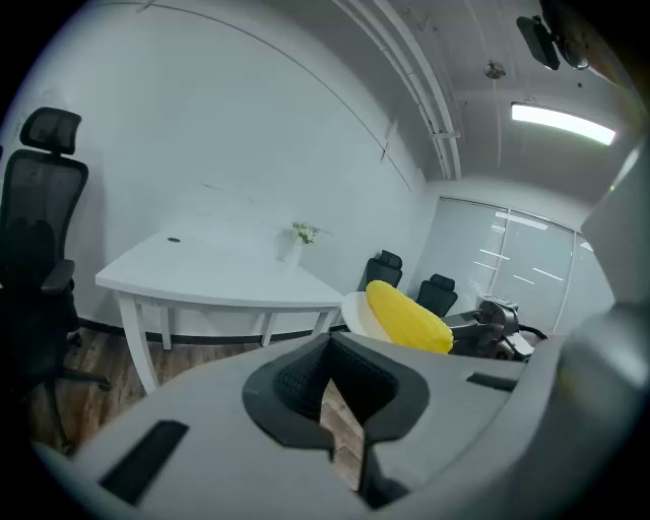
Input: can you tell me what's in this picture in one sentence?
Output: a wide-angle view of a room with a white table by a plain wall, black chairs with headrests, and a bright yellow object toward the right.
Input: Which of the surface at (319, 337) and the surface at (315, 262) is at the greater distance from the camera? Reply in plain English.
Output: The surface at (315, 262) is further away.
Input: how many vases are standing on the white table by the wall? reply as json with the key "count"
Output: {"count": 1}
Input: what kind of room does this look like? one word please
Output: office
Input: Find the distance between the surface at (298, 368) and the camera. Answer in metres. Roughly is fine. Reply in plain English.
Output: 0.07 m or so.
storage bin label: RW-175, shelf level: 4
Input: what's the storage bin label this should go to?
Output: it should go to the storage bin labelled RW-175.
Input: Of the surface at (385, 224) and the table seen at (214, 275), which is a longer way from the camera? Reply in plain English.
Output: Probably the surface at (385, 224).
